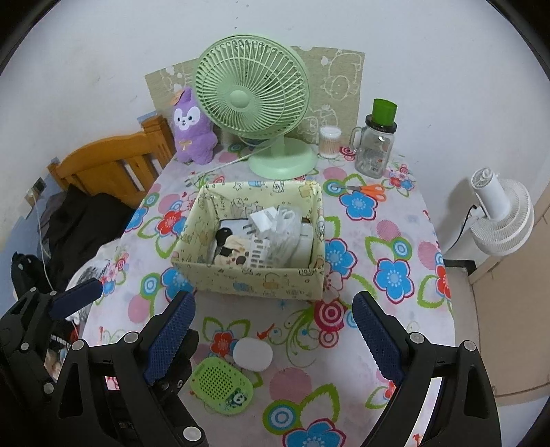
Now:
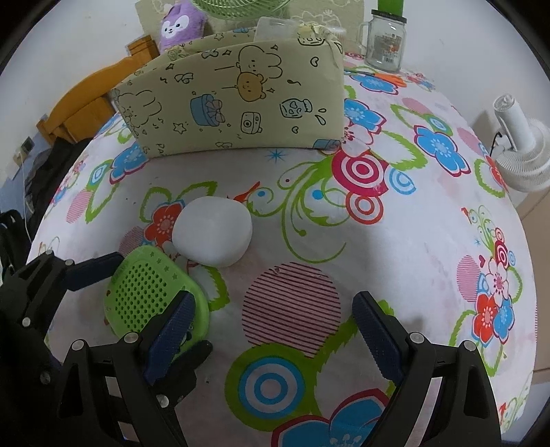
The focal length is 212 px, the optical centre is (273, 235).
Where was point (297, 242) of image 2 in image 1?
[293, 358]
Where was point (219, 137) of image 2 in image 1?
[249, 294]
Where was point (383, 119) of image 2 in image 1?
[355, 260]
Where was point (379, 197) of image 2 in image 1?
[337, 331]
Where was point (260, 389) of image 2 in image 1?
[277, 417]
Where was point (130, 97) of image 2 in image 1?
[189, 271]
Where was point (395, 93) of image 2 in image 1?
[373, 217]
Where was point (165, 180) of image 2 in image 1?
[215, 313]
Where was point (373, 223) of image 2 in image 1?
[331, 347]
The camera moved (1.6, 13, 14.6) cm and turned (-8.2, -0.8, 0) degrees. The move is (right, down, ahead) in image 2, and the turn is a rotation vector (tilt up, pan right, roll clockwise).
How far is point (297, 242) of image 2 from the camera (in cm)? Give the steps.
Match in image 1: (293, 358)
Lens distortion: too large to triangulate
Depth ≈ 13.7 cm
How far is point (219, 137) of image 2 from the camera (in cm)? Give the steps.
Match in image 1: (249, 294)
Lens distortion: too large to triangulate
Depth ≈ 16.8 cm
